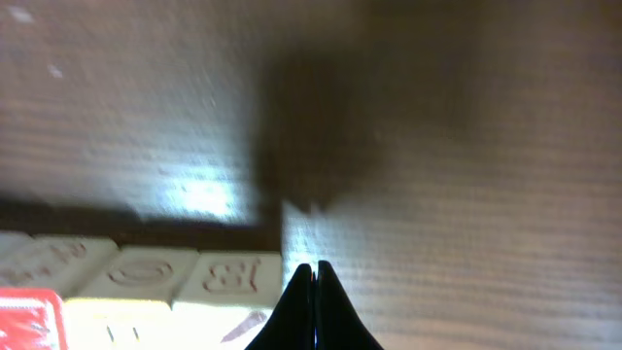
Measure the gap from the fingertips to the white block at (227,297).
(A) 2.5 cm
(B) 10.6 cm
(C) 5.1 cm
A
